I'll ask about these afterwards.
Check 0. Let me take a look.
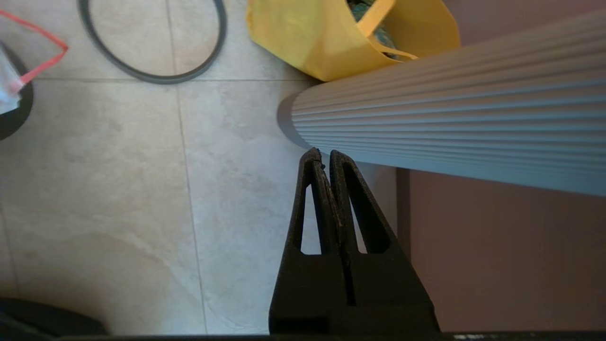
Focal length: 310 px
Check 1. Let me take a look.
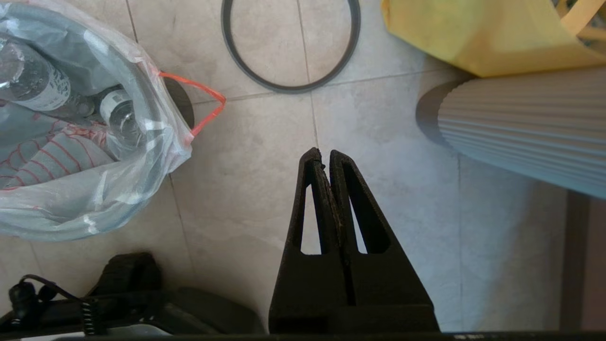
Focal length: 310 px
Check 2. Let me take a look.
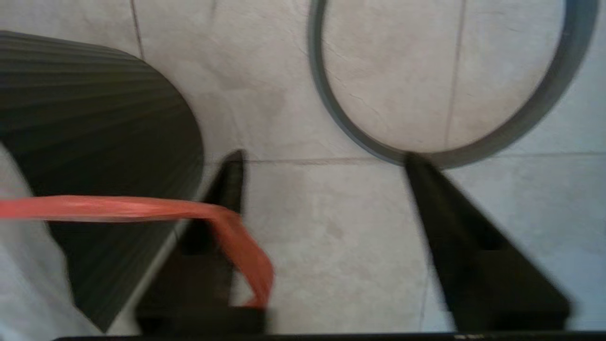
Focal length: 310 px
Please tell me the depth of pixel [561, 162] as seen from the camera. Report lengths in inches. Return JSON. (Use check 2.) {"value_in": 13.2}
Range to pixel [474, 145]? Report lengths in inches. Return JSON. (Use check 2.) {"value_in": 12.7}
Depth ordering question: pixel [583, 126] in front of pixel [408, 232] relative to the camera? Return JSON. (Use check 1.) {"value": true}
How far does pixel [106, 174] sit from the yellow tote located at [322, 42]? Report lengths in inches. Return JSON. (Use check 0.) {"value_in": 18.6}
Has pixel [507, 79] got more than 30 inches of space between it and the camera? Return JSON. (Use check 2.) {"value": false}
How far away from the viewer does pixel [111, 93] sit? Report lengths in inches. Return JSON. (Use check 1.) {"value_in": 16.7}
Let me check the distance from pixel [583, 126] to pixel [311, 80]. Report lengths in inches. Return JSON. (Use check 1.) {"value_in": 16.6}
